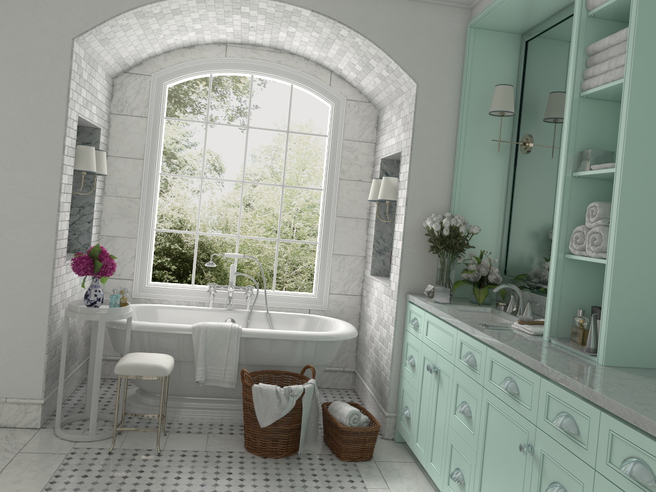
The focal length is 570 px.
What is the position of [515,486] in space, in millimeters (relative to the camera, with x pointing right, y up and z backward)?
(839, -1184, -2541)

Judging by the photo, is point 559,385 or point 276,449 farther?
point 276,449

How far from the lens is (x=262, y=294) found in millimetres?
5409

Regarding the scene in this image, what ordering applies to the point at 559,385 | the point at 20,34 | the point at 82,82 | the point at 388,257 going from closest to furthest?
the point at 559,385, the point at 20,34, the point at 82,82, the point at 388,257

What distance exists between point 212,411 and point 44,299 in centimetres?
150

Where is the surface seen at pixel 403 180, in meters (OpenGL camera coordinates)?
(0.60, 0.33, -4.46)

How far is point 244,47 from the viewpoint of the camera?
17.5ft

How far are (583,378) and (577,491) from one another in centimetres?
41

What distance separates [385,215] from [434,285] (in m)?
1.33

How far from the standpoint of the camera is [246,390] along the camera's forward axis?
3.93 metres

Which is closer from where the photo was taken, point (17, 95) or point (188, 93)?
point (17, 95)

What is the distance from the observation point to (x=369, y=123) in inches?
218

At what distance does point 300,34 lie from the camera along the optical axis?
4.80 m

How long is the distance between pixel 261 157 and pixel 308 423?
6980 mm

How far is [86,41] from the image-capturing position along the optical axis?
13.5 feet

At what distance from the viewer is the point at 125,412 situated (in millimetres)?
4020

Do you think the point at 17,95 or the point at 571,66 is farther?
the point at 17,95

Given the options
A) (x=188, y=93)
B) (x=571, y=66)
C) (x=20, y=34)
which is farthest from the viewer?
(x=188, y=93)

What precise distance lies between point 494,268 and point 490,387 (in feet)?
4.63

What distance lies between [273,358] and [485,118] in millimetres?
2483

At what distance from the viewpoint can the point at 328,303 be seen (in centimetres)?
551

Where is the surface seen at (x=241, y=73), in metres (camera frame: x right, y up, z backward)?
(-0.82, 1.40, -5.36)

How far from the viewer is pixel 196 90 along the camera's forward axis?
10.2 m
